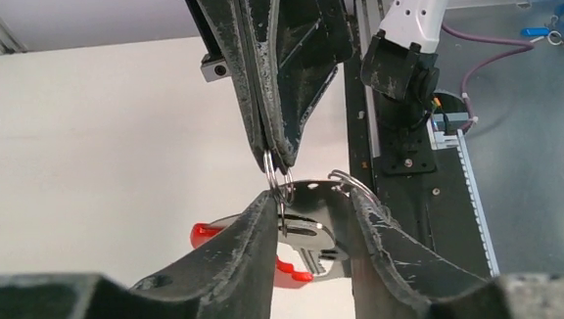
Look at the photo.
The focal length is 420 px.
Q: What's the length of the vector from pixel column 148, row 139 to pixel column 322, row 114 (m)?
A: 0.277 meters
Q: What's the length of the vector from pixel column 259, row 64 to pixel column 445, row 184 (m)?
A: 0.450 meters
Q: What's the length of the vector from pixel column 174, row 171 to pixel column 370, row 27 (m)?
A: 0.424 meters
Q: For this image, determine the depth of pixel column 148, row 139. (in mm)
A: 680 millimeters
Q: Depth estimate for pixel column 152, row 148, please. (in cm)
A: 67.0 centimeters
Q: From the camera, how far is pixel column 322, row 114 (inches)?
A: 25.5 inches
